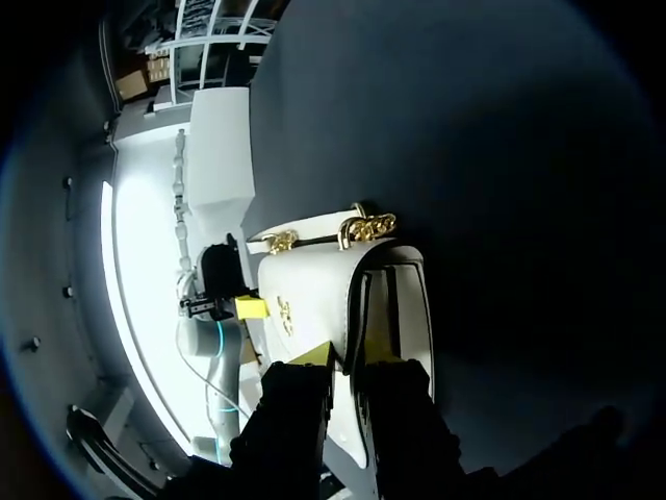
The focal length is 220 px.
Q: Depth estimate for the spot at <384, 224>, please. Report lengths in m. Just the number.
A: 0.123
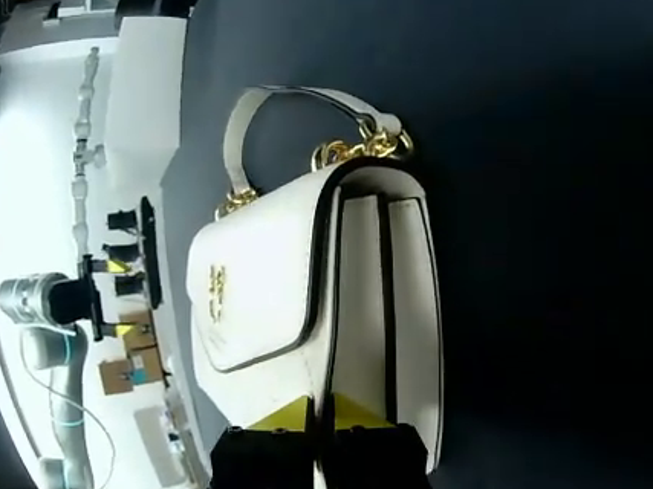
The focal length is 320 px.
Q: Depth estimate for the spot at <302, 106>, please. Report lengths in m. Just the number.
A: 0.192
